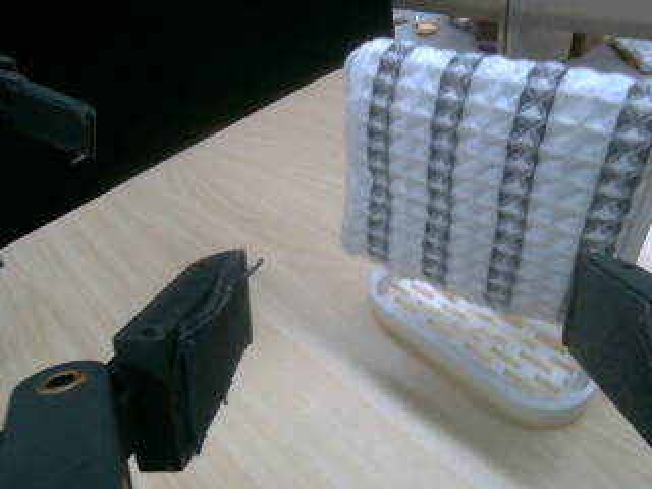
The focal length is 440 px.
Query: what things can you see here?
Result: a striped cloth, a white slotted tray-like object, a light wooden table and dark gripper fingers.
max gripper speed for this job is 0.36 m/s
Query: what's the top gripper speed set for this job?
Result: 0.36 m/s
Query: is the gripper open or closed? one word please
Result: open
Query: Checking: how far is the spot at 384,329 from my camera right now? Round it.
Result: Roughly 33 cm.
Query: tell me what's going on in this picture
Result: a white and grey striped cloth hangs above a white slotted holder on a pale wood table, with dark gripper jaws on either side.
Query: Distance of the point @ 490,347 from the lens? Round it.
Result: Roughly 28 cm.
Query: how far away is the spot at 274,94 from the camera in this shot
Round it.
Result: Roughly 148 cm.
